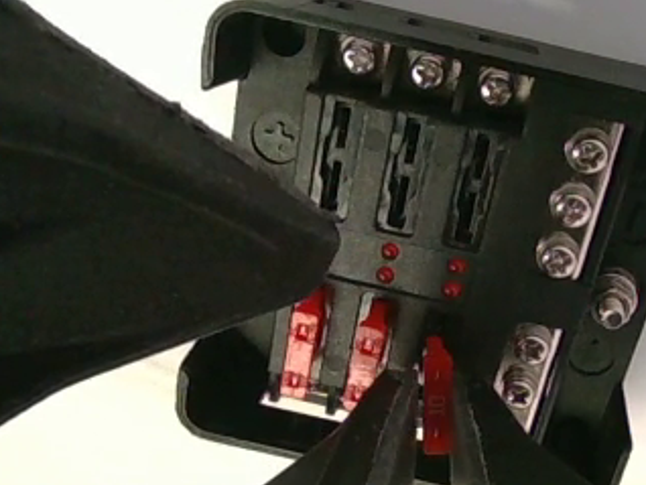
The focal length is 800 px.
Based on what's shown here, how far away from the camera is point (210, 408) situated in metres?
0.169

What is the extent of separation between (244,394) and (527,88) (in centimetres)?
8.7

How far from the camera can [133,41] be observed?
174 mm

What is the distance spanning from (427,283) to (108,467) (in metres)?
0.123

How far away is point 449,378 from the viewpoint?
14.0 centimetres

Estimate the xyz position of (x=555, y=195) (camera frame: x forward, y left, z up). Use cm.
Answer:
(13.8, -4.1, 0.8)

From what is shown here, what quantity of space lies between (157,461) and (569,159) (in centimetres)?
14.5

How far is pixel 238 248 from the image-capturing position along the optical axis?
77 millimetres

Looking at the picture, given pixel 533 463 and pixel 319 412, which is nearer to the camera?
pixel 533 463

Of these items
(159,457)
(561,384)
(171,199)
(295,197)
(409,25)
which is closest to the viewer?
(171,199)

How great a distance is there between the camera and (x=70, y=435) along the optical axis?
22.7cm

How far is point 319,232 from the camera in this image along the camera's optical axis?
87mm

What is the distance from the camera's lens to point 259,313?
0.092 m

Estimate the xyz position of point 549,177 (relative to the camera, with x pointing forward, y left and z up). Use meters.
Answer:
(0.138, -0.040, 0.012)

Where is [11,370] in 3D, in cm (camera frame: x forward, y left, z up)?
(7.9, 2.9, -1.2)

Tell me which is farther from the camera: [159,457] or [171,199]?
[159,457]

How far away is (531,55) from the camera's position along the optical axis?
13.4 centimetres

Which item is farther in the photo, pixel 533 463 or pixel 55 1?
pixel 55 1

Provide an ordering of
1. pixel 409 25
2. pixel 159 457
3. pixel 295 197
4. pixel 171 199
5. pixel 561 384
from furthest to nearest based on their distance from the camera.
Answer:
pixel 159 457, pixel 561 384, pixel 409 25, pixel 295 197, pixel 171 199

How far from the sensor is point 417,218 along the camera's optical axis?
14.7 cm

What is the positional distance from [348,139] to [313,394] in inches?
2.05

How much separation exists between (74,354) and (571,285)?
95 millimetres
